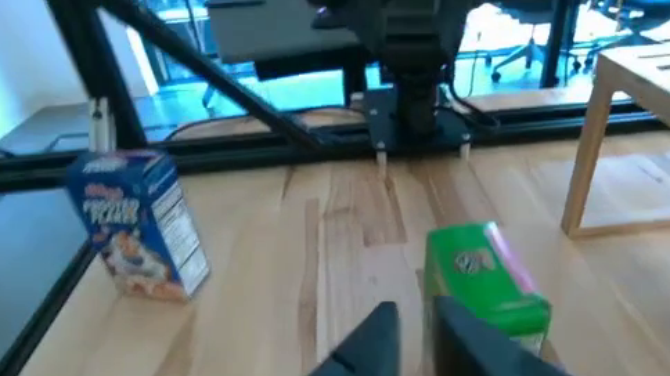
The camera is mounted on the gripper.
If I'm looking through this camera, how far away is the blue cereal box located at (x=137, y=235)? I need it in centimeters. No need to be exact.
35 cm
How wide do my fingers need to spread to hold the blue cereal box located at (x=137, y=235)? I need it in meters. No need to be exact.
0.08 m
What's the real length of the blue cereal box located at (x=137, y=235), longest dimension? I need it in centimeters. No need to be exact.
13 cm
